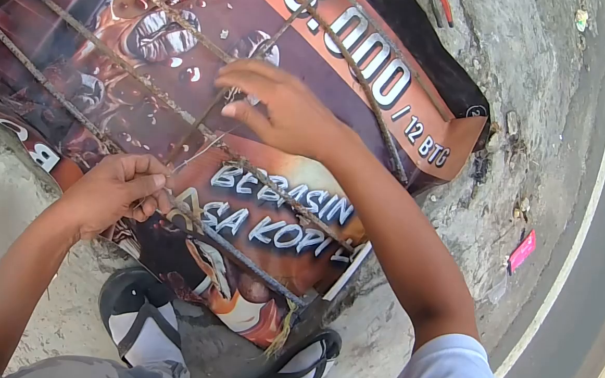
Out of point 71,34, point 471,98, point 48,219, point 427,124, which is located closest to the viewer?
point 48,219

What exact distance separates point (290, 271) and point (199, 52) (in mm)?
444

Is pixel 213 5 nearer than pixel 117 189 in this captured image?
No

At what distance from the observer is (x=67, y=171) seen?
0.33 metres

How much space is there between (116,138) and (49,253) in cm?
27.4

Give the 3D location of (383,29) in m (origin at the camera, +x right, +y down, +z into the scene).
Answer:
(0.180, -0.317, 0.589)

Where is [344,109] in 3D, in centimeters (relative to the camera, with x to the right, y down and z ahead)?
(8.6, -15.4, 62.1)

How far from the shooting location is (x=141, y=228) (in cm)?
45.7

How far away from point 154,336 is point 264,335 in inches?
8.37

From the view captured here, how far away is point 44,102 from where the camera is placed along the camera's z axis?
38.6 centimetres

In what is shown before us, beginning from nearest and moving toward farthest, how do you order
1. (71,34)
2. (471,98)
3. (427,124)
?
(71,34)
(471,98)
(427,124)

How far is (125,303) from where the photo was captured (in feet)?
1.27

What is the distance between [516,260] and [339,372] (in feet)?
2.30

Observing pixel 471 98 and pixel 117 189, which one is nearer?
pixel 117 189

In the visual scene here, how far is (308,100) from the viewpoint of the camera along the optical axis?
330 mm

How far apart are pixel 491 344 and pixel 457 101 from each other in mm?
881

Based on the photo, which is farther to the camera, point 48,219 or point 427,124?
point 427,124

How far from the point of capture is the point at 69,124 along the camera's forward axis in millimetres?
411

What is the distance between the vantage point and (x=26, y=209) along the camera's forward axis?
1.048ft

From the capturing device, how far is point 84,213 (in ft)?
0.86

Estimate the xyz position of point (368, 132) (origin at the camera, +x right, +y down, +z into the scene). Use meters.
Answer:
(0.135, -0.110, 0.634)

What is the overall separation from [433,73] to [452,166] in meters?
0.20

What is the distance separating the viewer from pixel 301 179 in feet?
2.00
